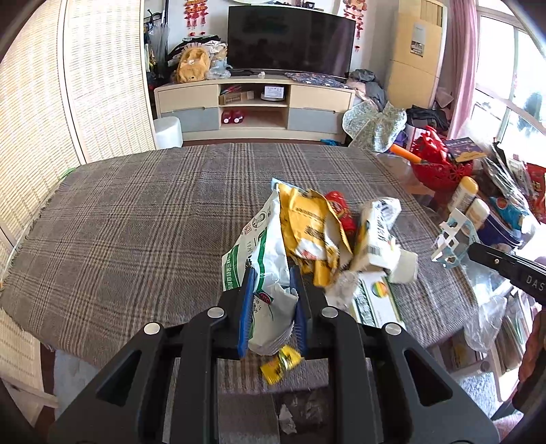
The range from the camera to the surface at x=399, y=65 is 1.18 m.
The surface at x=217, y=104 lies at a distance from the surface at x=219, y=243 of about 1.35 m.
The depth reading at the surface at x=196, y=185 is 0.38 m.
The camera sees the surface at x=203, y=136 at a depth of 1.43 m.
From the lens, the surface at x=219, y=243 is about 0.29 m away.
